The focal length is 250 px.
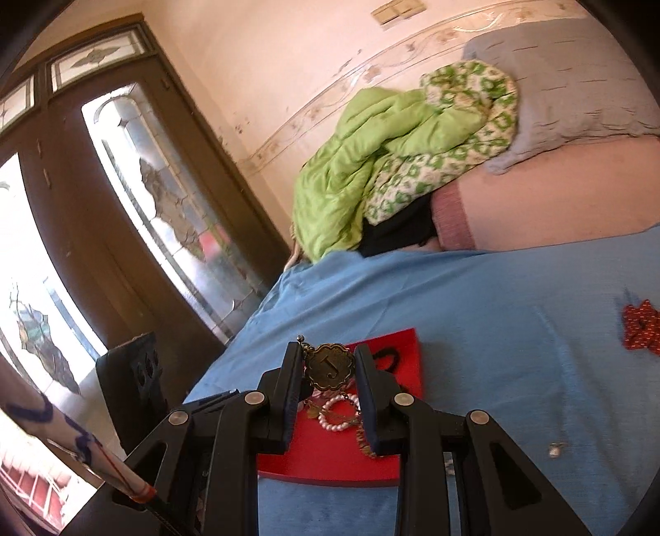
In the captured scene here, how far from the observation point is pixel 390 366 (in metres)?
0.370

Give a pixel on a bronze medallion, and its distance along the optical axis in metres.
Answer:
(330, 366), 0.121 metres

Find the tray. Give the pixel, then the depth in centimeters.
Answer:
(330, 458), 28.2 centimeters

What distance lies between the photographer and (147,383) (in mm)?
130

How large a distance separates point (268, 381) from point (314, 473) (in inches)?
11.07

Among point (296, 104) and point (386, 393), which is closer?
point (386, 393)

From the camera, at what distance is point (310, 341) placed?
1.732 feet

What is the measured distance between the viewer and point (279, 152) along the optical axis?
41.97 inches

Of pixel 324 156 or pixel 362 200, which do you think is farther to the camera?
pixel 324 156

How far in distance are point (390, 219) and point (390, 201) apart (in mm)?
62

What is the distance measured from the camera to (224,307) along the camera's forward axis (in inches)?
42.90

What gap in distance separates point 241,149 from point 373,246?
940 mm

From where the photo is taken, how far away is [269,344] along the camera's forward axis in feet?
1.978

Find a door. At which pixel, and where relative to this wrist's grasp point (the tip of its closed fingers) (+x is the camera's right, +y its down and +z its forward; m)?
(123, 205), offset (-0.849, -0.368, 0.647)

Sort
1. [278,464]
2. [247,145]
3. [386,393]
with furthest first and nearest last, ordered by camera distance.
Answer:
[247,145], [278,464], [386,393]

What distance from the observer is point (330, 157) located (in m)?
0.753

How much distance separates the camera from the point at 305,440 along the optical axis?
1.067 feet

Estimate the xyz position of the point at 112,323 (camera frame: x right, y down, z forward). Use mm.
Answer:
(-832, 152, 725)

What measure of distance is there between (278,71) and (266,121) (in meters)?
0.259

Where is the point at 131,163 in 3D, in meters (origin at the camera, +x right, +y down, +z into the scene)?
(-0.873, -0.547, 0.795)
